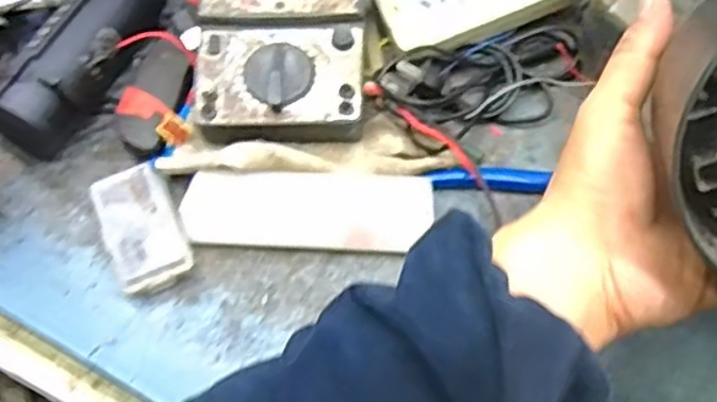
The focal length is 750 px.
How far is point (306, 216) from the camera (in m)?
0.461
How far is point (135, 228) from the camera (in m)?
0.455
